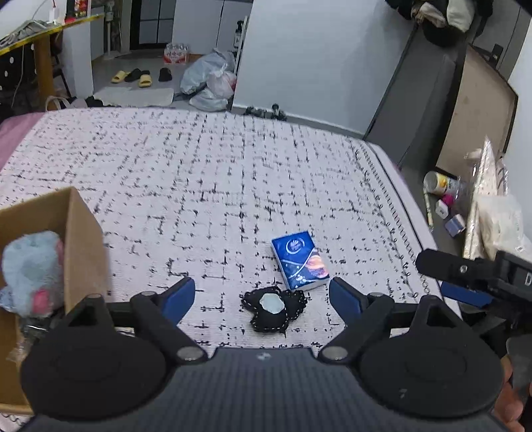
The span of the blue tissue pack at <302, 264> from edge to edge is 2.0 inches.
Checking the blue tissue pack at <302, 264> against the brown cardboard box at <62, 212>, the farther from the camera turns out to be the blue tissue pack.
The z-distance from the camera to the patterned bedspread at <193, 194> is 14.0 inches.
